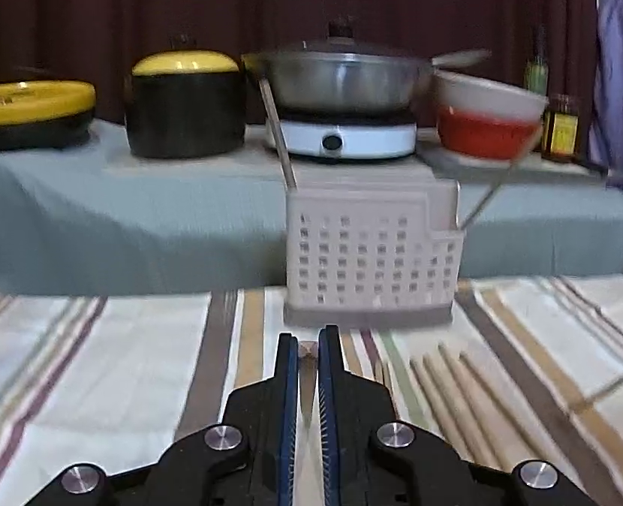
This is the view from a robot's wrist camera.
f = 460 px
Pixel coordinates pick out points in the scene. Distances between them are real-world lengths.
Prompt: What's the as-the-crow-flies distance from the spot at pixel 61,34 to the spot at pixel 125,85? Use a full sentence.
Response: The distance from the spot at pixel 61,34 to the spot at pixel 125,85 is 18.5 in.

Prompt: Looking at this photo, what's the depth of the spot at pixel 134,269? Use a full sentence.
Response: The range from the camera to the spot at pixel 134,269 is 23.7 in.

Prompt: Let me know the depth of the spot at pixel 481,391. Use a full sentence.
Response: The estimated depth of the spot at pixel 481,391 from the camera is 14.9 in.

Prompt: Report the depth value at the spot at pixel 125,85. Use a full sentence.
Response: Along the camera's viewing axis, the spot at pixel 125,85 is 26.8 in out.

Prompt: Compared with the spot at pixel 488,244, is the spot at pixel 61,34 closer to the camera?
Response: no

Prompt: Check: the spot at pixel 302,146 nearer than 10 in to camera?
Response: no

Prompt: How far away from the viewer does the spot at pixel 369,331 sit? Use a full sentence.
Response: The spot at pixel 369,331 appears at a camera distance of 18.8 in.

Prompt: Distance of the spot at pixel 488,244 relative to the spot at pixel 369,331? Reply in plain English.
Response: Straight-line distance, the spot at pixel 369,331 to the spot at pixel 488,244: 10.7 in.

